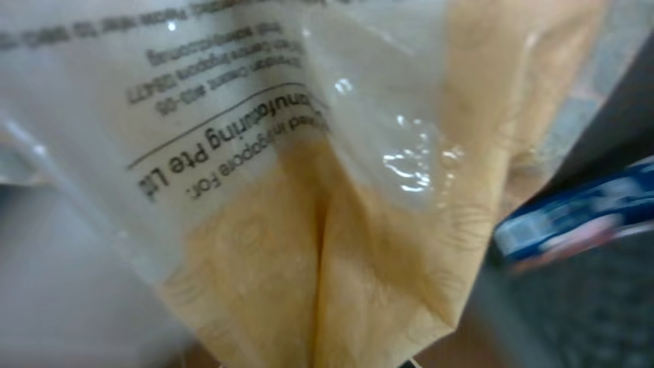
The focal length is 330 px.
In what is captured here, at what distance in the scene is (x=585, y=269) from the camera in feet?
1.251

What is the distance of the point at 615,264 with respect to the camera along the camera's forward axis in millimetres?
371
